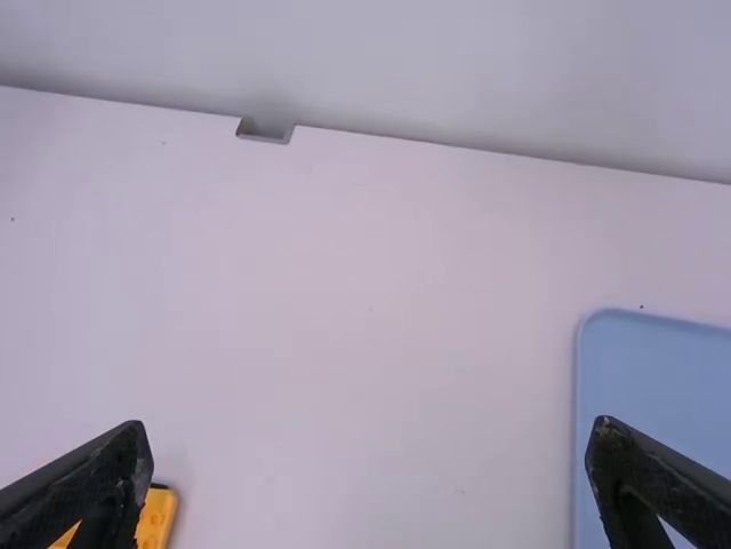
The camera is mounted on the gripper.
(1) According to the camera on the gripper, do we move up or down to point at the yellow block? Reply in plain English.
Solution: Down, as the camera sees it.
(2) How far should the hand move laterally to line up with the blue tray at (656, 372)? Report lengths in inches. Roughly is fine. Reply in plain English.
Solution: About 10 in right, I think.
(3) Lateral offset direction of the yellow block relative to the TCP: left or right? Reply in plain English.
Solution: Left, that's it.
(4) What is the remaining forward travel for the fingers to reach the blue tray? Report lengths in inches. Roughly is fine. Reply in plain English.
Solution: I'd say 9 in.
(5) In this picture, how far from the camera is the yellow block? Report lengths in inches. Roughly is fine. Reply in plain English.
Solution: It's roughly 13 in from the lens.
